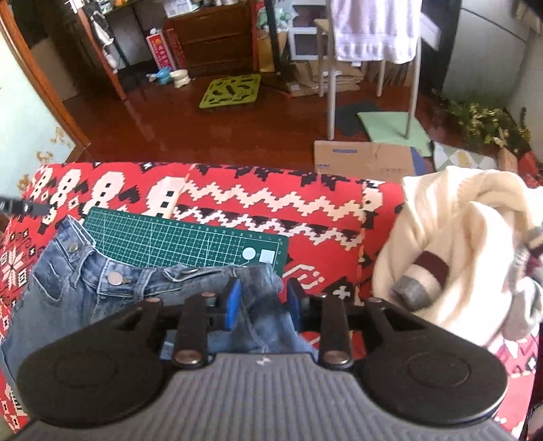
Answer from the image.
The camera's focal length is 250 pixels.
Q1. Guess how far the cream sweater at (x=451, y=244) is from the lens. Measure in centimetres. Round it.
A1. Around 15 centimetres.

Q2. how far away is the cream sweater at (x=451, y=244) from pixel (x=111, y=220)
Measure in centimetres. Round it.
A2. Around 39 centimetres.

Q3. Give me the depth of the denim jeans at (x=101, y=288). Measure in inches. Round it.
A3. Around 9 inches.

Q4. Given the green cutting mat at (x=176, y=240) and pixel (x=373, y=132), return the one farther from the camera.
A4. Pixel (x=373, y=132).

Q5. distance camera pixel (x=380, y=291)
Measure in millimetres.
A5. Around 186 millimetres.

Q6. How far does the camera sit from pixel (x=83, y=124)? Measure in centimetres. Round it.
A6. Around 154 centimetres.

